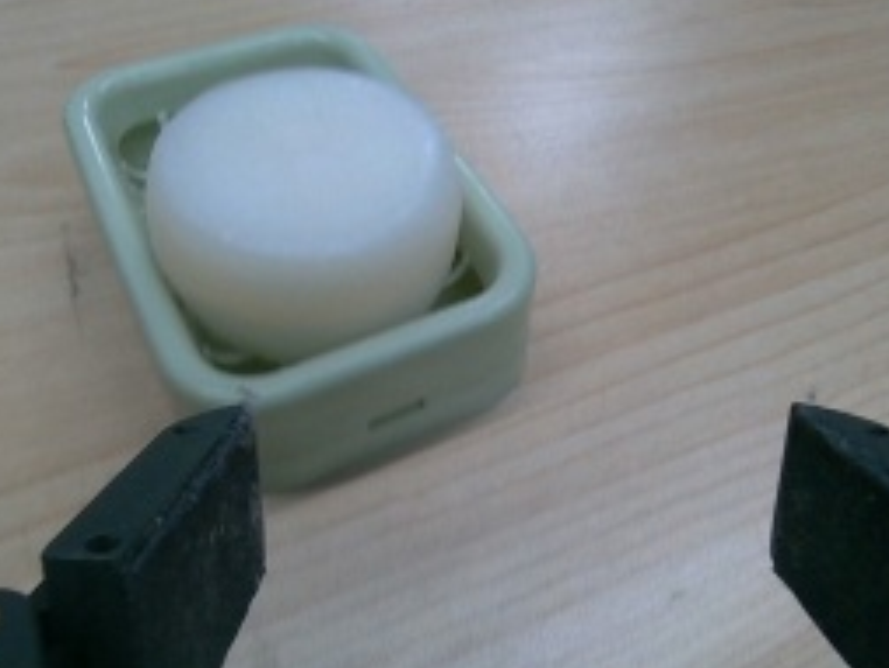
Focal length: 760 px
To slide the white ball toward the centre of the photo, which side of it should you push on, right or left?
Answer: Left
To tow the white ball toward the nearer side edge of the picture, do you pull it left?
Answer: Yes
